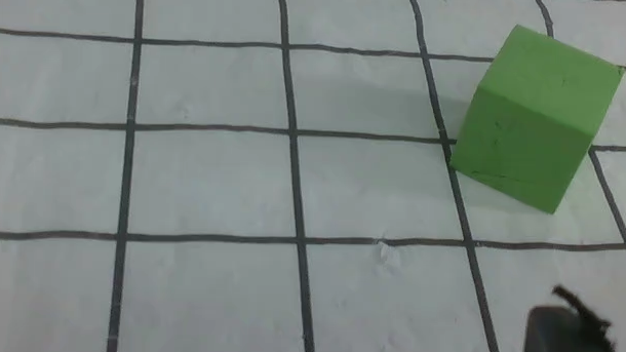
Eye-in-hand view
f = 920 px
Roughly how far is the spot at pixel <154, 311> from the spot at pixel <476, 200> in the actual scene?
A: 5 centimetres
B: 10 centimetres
B
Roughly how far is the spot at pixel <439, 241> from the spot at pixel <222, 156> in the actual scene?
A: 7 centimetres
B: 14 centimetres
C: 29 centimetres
A
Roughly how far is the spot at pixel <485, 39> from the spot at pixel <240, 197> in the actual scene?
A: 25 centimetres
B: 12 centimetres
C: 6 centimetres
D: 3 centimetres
B
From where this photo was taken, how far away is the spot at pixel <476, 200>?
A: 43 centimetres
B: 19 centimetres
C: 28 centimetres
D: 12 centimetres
C
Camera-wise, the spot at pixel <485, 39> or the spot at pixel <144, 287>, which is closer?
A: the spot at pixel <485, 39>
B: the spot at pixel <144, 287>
B
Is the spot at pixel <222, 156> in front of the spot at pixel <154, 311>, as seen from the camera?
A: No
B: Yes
A
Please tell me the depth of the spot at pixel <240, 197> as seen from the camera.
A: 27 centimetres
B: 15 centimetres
A
